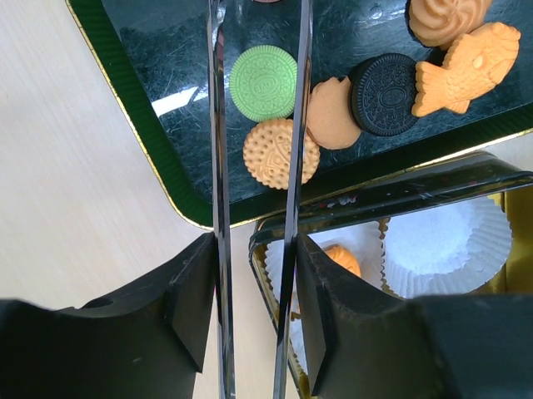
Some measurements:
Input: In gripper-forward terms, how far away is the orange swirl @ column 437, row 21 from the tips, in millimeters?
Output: roughly 102 millimeters
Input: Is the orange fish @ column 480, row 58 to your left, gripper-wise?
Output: no
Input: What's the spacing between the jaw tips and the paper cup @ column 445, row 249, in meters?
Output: roughly 0.157 meters
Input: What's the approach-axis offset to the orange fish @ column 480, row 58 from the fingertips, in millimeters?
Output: roughly 85 millimeters
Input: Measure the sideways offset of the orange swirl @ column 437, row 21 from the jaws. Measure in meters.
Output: 0.096 meters to the right
